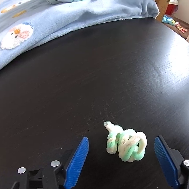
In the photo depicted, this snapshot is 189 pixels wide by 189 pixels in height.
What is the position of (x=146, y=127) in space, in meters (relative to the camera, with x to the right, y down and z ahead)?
(0.062, 0.040, 0.137)

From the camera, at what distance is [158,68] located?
0.189 meters

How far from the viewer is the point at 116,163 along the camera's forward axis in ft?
0.386

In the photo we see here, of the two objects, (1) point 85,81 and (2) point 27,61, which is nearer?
(1) point 85,81

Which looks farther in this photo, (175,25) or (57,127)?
(175,25)

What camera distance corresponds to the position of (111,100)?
160mm

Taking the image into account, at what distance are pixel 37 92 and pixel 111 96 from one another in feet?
0.357

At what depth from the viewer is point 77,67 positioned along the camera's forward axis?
193mm

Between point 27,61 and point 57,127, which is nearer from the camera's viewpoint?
point 57,127

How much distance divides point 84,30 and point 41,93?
6.81 inches

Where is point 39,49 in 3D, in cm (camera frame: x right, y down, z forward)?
(-11.9, -9.3, 23.0)

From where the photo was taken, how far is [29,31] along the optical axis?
0.215 metres

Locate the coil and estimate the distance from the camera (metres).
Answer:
(127, 145), 0.098 metres

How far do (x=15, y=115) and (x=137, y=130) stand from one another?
17.1 cm

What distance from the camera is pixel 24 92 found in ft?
0.573

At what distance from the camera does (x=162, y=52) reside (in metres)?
0.213

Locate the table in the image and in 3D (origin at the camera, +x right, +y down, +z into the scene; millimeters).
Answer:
(140, 55), at (80, -71, 206)

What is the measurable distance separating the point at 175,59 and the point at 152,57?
5.3 centimetres

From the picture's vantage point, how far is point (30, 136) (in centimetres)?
13.9
